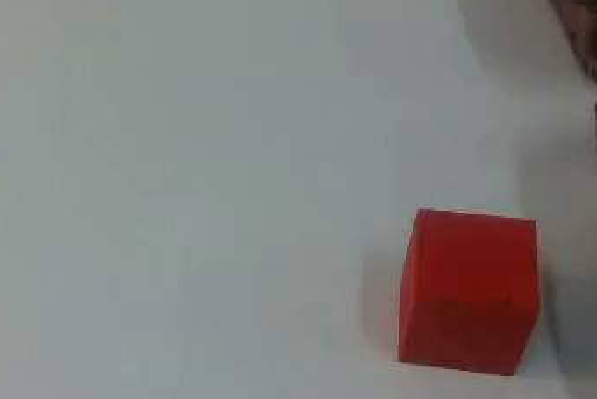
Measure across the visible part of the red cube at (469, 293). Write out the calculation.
Physical span ~ 6.7 cm
Endpoints: (460, 370), (480, 213)
Span in pixels = sqrt((480 - 460)**2 + (370 - 213)**2) = 158 px
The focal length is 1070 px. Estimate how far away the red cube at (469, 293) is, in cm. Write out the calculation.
Distance from the camera = focal length * physical span / span in pixels = 1070 * 6.7 / 158 = 45.4 cm
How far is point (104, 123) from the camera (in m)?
0.568
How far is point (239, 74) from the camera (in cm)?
59.2
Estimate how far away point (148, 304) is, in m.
0.489
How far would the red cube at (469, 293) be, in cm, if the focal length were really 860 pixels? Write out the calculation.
Distance from the camera = focal length * physical span / span in pixels = 860 * 6.7 / 158 = 36.5 cm
